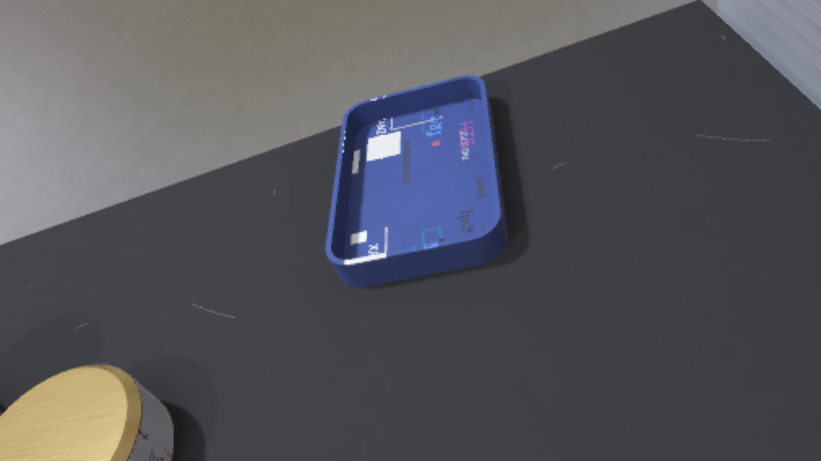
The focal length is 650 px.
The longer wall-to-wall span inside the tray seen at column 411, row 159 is 5.3 in.
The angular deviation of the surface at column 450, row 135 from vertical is 90°.
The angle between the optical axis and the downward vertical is 46°.
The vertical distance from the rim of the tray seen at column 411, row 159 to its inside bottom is 0.6 in.
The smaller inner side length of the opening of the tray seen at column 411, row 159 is 3.4 in.
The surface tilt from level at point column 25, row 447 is 0°.
